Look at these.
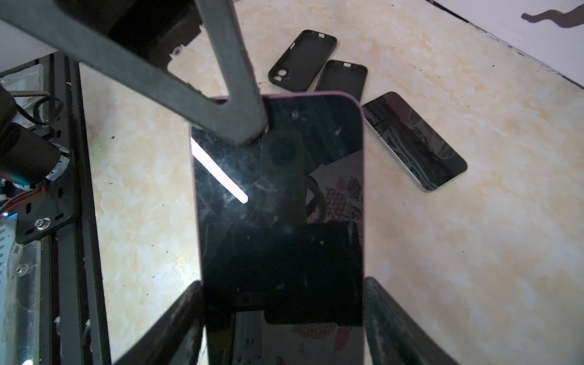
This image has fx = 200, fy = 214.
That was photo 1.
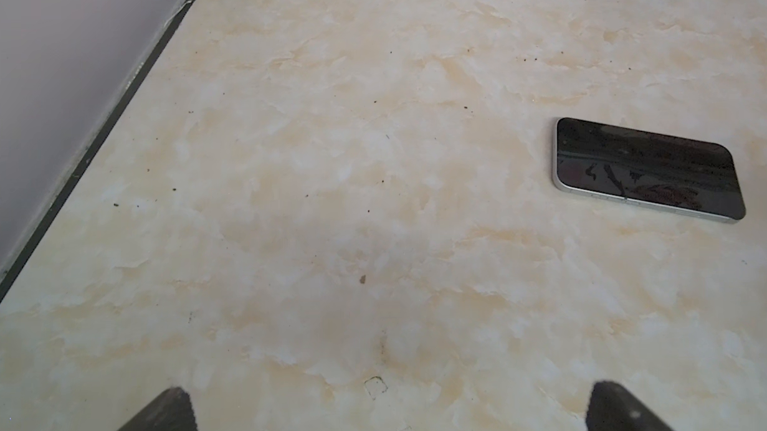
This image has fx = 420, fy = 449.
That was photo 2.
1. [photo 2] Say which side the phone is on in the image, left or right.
right
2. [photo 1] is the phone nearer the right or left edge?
right
